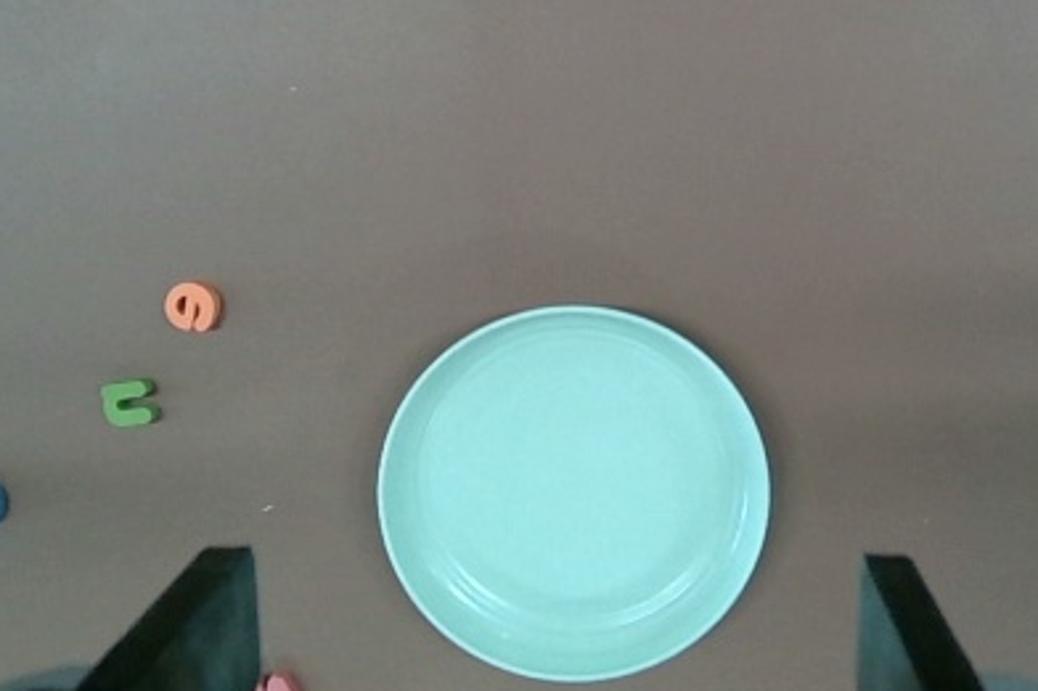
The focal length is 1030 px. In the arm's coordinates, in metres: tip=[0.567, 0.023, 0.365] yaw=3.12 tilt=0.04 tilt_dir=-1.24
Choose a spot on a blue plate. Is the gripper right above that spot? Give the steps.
Blue plate: at (570, 464)
Where the gripper would land: (616, 265)
Gap right in the image ≈ -0.025 m
Gap up in the image ≈ -0.104 m
Image right, in the arm's axes = (cos(yaw), sin(yaw)) = (cos(3.12), sin(3.12)) = (-1.000, 0.022)
Image up, in the arm's axes = (-sin(yaw), cos(yaw)) = (-0.022, -1.000)
Move = gap right * image right + gap up * image up = -0.025 * (-1.000, 0.022) + (-0.104) * (-0.022, -1.000) = (0.027, 0.103) m
Target = tip + move = (0.567, 0.023) + (0.027, 0.103) = (0.594, 0.126) m
Distance to move = sqrt(0.027^2 + 0.103^2) = 0.106 m
Lined up (within 0.02 m)? 0.106 >= 0.02, so no
